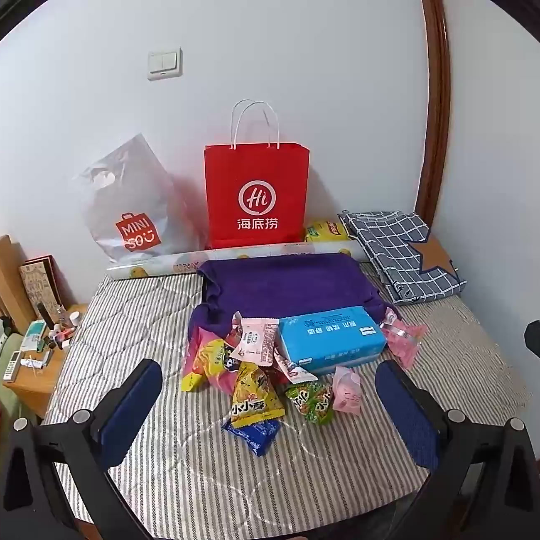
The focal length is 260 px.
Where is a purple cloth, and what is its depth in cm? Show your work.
Pixel: (284, 285)
Endpoints: (205, 299), (374, 286)
Span in pixels = √((374 − 205)² + (299 − 286)²) = 169 px
Actual span ≈ 33.5 cm
Distance from the camera = focal length × actual span / span in pixels = 260 × 33.5 / 169 = 51.5 cm
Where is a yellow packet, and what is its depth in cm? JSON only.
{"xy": [256, 402], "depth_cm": 28.4}
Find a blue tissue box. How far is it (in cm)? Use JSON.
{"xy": [320, 342], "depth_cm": 34.5}
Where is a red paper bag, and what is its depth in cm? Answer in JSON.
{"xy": [256, 184], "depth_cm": 53.5}
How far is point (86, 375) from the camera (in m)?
0.333
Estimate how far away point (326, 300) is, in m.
0.506
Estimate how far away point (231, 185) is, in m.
0.528
